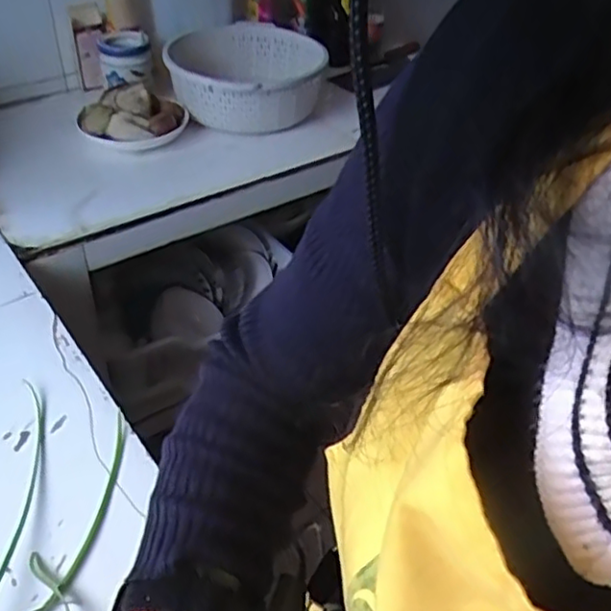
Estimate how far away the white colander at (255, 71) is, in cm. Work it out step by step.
Edge pixels: (163, 61), (328, 61)
Physical size ≈ 30.8 cm
Apparent size = 328 − 163 = 165 px
Focal length ≈ 650 px
Distance from the camera = focal length × physical size / apparent size = 650 × 30.8 / 165 = 121.3 cm
